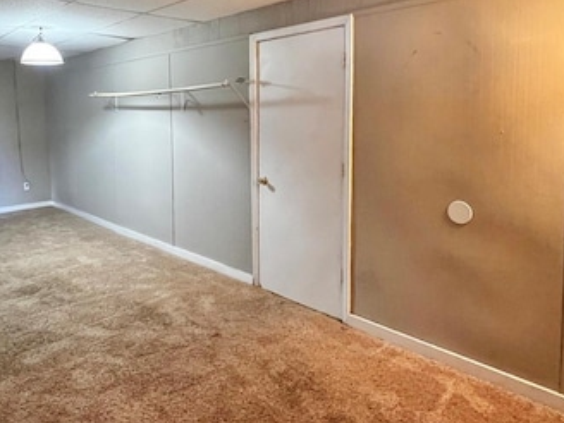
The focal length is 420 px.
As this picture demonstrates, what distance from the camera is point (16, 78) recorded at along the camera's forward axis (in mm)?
5979

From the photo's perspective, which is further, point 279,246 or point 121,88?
point 121,88

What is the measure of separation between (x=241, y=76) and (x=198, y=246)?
5.80ft

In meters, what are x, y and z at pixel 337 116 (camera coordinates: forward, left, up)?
(3.01, -0.36, 0.70)

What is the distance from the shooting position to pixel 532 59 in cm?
228

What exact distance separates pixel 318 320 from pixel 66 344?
1756 millimetres

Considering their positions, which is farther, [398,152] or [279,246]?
[279,246]

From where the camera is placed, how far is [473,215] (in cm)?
261

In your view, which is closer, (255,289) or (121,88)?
(255,289)

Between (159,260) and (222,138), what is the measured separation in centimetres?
149

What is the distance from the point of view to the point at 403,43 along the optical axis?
8.66ft

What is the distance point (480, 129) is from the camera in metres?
2.49

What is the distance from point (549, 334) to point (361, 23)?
2022mm

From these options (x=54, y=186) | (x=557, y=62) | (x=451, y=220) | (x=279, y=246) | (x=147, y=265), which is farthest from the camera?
(x=54, y=186)

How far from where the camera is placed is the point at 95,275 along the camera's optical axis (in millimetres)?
3920

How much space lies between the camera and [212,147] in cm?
394

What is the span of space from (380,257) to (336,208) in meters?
0.44

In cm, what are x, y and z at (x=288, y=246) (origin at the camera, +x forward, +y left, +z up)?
(352, -1, -24)

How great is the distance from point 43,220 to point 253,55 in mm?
4258

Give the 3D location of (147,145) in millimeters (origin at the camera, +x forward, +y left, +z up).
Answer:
(4662, 1590, 786)

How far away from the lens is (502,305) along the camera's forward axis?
8.60 feet

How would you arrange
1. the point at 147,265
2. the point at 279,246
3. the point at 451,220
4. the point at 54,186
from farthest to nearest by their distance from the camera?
the point at 54,186, the point at 147,265, the point at 279,246, the point at 451,220

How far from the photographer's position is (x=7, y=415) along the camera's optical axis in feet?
6.99
